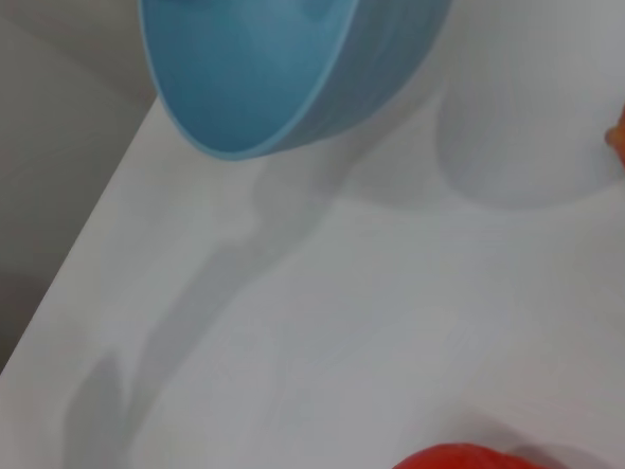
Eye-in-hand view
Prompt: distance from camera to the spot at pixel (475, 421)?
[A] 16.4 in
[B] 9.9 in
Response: [B] 9.9 in

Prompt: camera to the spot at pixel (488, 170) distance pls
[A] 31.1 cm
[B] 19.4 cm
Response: [A] 31.1 cm

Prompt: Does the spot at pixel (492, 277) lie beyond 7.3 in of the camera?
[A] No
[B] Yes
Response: [B] Yes

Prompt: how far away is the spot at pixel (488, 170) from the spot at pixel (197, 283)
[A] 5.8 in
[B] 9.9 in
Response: [B] 9.9 in

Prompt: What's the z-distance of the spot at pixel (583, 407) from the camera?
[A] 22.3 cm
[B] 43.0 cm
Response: [A] 22.3 cm

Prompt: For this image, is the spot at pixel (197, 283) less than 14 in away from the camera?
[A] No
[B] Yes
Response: [A] No

